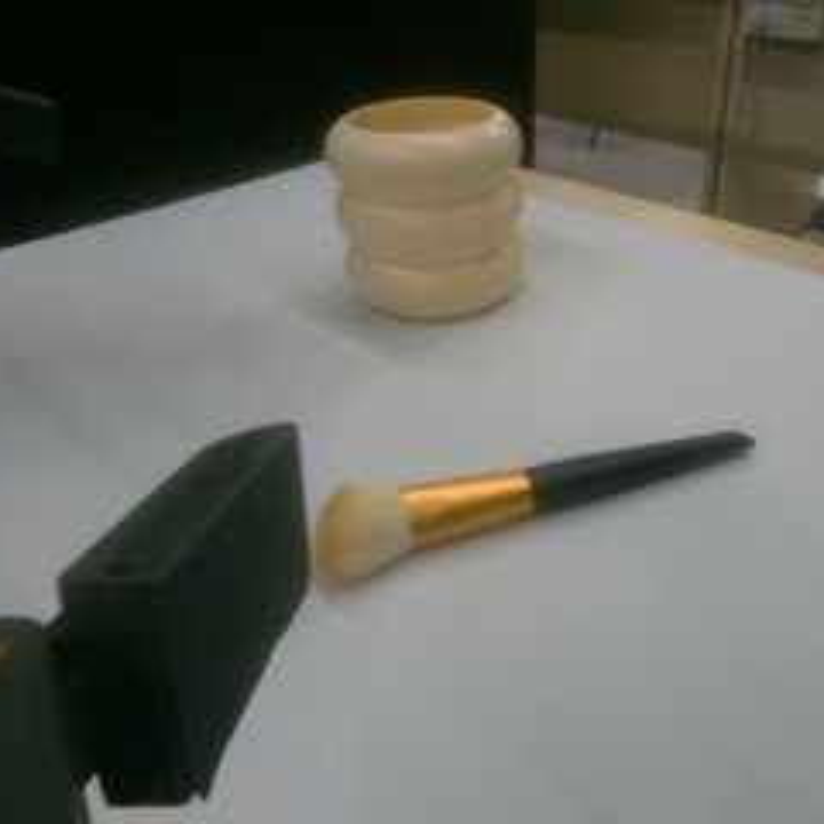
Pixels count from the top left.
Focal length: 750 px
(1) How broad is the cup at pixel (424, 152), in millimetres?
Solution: 96 mm
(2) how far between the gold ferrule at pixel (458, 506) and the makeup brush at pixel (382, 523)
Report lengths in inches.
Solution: 1.1 in
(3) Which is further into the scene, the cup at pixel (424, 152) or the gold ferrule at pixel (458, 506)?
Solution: the cup
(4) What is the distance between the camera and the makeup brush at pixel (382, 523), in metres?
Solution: 0.254 m
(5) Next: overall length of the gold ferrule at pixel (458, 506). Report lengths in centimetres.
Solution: 4.5 cm
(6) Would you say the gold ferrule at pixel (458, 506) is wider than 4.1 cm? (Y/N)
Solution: N
